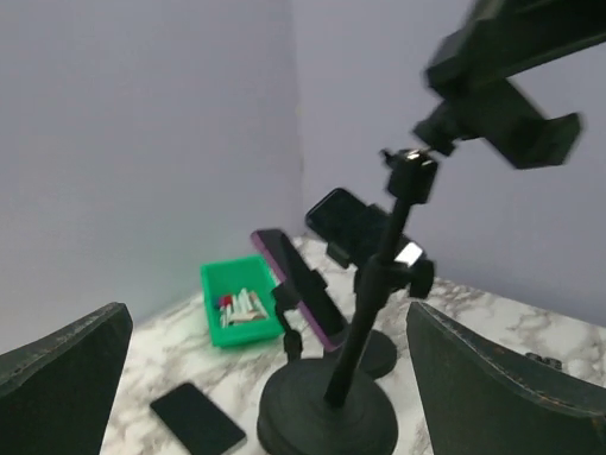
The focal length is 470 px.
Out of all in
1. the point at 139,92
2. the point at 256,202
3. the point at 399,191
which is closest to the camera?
the point at 399,191

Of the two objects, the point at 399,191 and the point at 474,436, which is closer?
the point at 474,436

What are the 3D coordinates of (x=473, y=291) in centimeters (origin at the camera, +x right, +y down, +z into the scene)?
(31.3, 11.9, 85.9)

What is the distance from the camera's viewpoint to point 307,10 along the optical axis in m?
0.930

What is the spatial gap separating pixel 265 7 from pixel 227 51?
12.6cm

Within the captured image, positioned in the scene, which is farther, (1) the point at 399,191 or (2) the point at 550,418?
(1) the point at 399,191

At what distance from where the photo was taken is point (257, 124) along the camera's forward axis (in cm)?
94.4

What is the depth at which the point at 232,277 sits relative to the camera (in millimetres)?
861

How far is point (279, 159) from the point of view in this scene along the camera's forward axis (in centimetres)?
102.0

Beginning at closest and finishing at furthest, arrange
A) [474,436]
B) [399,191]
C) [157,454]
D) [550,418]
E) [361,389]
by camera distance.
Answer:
1. [550,418]
2. [474,436]
3. [399,191]
4. [361,389]
5. [157,454]

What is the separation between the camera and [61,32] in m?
0.622

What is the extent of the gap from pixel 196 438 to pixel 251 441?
2.73 inches

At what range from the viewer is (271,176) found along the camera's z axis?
3.316ft

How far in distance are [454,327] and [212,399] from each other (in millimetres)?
590

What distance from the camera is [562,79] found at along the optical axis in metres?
0.699

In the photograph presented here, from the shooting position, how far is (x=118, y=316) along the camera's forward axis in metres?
0.137

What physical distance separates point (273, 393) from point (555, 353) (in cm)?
52.0

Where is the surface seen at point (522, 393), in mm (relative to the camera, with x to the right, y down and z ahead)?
(37, 28, 77)

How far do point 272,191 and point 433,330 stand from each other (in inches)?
35.97

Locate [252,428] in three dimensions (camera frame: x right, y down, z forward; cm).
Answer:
(-6.6, 26.3, 59.2)

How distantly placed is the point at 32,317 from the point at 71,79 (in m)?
0.351

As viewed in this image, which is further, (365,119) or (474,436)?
(365,119)

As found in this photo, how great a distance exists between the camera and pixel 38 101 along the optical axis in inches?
24.33
